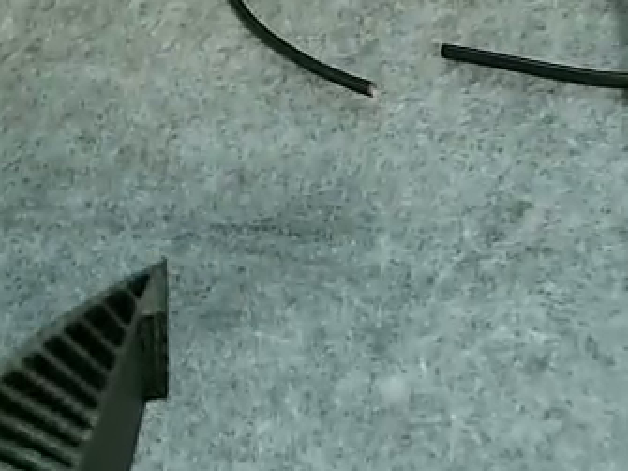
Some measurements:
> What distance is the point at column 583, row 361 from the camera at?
About 208 mm.
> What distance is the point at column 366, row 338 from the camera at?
About 220 mm.
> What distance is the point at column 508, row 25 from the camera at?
About 239 mm.
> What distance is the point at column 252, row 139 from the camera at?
About 244 mm.
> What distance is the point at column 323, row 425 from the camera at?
About 215 mm.
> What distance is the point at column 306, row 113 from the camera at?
About 243 mm.
